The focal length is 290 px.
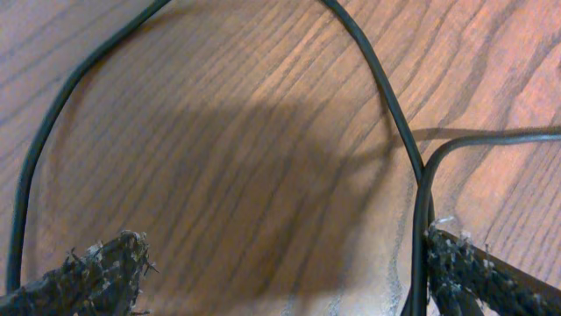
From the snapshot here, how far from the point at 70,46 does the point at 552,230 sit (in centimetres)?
24.9

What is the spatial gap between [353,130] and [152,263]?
0.110 metres

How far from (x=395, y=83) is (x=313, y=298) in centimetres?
11.0

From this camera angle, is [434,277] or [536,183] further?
[536,183]

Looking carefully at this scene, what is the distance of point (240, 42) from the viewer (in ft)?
0.478

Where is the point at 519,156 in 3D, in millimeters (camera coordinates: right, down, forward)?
(118, 0, 138)

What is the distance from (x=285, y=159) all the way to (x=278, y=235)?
0.114 ft

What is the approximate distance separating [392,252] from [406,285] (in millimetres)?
15

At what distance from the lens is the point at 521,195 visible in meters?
0.134

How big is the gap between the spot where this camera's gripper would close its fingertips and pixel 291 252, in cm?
3.2

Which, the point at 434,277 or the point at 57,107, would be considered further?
the point at 57,107

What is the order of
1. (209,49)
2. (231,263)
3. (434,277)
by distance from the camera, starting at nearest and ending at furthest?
(434,277) < (231,263) < (209,49)

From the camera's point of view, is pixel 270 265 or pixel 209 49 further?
pixel 209 49

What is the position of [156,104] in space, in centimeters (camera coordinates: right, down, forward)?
(-5.9, -2.5, 13.7)

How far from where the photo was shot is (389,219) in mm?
130

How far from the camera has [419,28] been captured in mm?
151

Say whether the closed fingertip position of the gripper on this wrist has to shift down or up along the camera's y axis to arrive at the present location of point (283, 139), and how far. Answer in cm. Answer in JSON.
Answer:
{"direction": "up", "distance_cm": 4.3}

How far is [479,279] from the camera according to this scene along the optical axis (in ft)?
0.224

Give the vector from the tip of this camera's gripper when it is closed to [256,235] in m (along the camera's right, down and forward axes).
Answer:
(-0.009, 0.000, 0.031)

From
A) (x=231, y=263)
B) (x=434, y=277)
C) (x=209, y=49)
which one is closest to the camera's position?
(x=434, y=277)

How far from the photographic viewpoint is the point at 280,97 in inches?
5.51

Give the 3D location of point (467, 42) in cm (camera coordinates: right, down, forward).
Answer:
(10.1, -6.1, 15.1)

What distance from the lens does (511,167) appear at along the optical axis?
0.137 meters

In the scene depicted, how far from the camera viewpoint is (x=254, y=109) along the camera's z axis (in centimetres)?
13.8

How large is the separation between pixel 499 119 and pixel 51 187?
0.712 feet

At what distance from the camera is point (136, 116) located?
135mm

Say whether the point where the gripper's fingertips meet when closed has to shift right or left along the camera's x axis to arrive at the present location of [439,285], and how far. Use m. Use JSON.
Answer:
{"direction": "right", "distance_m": 0.048}
